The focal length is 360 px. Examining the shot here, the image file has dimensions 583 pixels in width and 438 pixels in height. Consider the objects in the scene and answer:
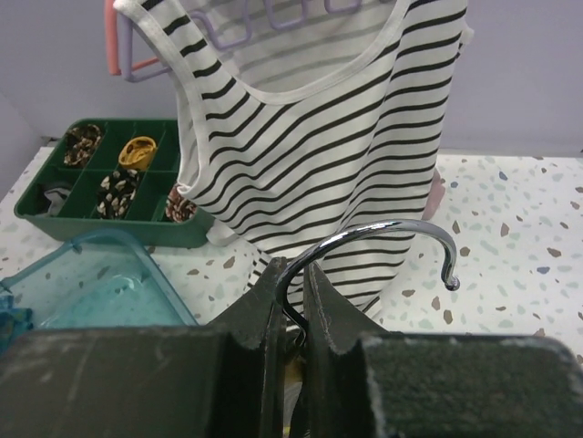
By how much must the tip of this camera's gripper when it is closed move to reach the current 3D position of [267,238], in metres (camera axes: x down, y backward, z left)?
(-0.002, -0.265, 0.035)

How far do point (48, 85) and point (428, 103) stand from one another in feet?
2.301

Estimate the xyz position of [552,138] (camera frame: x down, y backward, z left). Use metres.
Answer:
(-0.158, -0.647, -0.464)

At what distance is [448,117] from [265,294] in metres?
0.641

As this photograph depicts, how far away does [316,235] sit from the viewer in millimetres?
397

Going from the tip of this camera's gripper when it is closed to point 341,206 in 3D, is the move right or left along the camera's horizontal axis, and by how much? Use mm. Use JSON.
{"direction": "right", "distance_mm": 45}

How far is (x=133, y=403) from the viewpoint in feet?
0.098

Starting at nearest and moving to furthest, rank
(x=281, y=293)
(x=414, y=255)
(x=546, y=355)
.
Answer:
(x=546, y=355) < (x=281, y=293) < (x=414, y=255)

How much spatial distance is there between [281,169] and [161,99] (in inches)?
16.95

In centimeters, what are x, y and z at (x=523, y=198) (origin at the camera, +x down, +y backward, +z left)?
(-4.4, -59.7, -37.8)

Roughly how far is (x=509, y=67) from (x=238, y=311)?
638 millimetres

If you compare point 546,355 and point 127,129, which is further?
point 127,129

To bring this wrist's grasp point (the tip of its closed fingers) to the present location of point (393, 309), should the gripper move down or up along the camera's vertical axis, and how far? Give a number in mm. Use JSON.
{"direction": "down", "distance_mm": 102}

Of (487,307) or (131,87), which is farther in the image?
(131,87)

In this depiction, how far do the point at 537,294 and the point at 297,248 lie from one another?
358 mm

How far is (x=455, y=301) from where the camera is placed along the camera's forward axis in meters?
0.505

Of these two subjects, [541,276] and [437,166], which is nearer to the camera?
[541,276]

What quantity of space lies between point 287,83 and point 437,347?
1.084 ft

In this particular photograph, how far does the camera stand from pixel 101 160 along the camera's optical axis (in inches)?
25.58

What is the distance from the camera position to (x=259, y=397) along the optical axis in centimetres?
5.7

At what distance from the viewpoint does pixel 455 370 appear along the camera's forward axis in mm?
32

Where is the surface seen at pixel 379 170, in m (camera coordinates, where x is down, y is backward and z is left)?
(-0.060, -0.399, -0.090)

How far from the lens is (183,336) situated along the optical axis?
0.034m

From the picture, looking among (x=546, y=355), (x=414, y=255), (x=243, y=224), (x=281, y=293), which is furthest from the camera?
(x=414, y=255)

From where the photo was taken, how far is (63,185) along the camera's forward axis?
0.610 metres

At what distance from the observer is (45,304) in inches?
21.67

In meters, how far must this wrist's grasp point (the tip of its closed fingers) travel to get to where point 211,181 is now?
0.203
